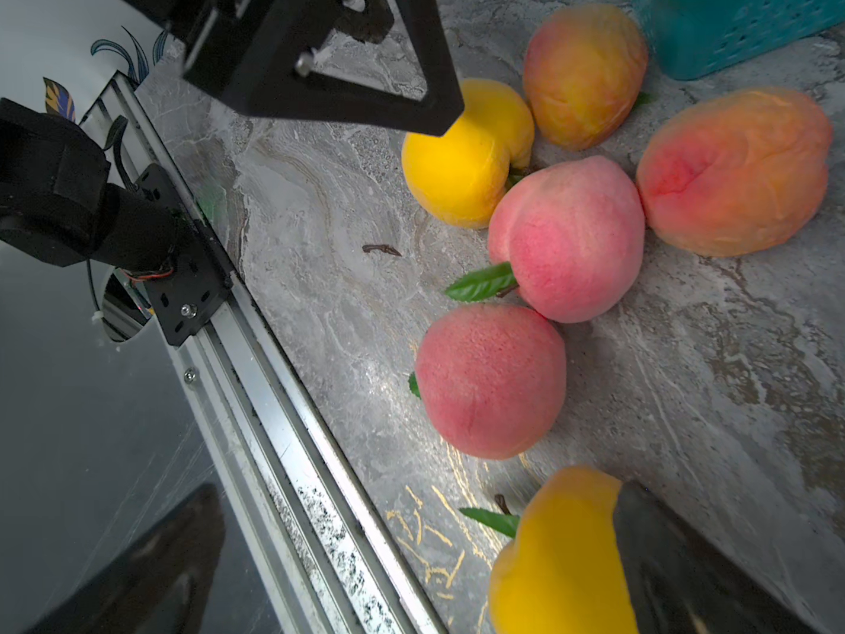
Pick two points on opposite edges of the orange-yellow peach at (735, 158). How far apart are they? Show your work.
Actual size ≈ 6.4 cm
Opposite edges: (719, 98), (760, 250)
Apparent size = sqrt((760 - 719)^2 + (250 - 98)^2) = 157 px
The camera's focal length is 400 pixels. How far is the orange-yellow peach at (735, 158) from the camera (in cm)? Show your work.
Depth = focal length * actual size / apparent size = 400 * 6.4 / 157 = 16.3 cm
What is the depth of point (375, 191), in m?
0.314
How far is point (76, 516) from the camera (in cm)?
34.6
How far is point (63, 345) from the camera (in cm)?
42.0
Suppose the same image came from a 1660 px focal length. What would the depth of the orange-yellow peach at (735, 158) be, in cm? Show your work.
Depth = focal length * actual size / apparent size = 1660 * 6.4 / 157 = 67.7 cm
